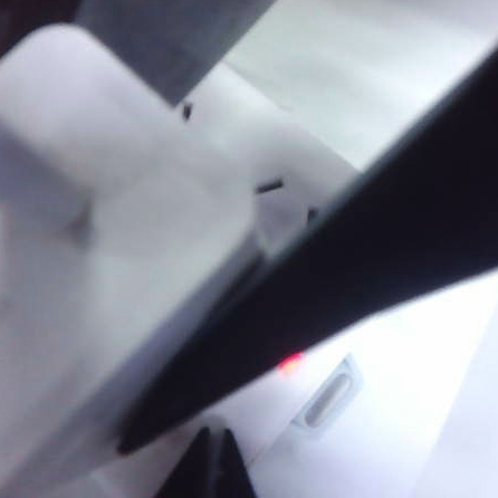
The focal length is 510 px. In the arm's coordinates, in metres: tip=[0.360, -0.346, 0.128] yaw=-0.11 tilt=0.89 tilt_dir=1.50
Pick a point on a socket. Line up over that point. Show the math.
Socket: pixel (327, 400)
Spot straight below the gripper: (215, 434)
Offset right in the image: about 0.023 m
Offset up in the image: about 0.009 m
Image right, in the arm's axes = (cos(yaw), sin(yaw)) = (cos(-0.11), sin(-0.11)) = (0.994, -0.110)
Image up, in the arm's axes = (-sin(yaw), cos(yaw)) = (0.110, 0.994)
Move = offset right * image right + offset up * image up = 0.023 * (0.994, -0.110) + 0.009 * (0.110, 0.994) = (0.024, 0.006) m
New position = tip + move = (0.360, -0.346) + (0.024, 0.006) = (0.384, -0.340) m
Distance to move = sqrt(0.024^2 + 0.006^2) = 0.025 m
Lined up already (within 0.02 m)? 0.025 >= 0.02, so no
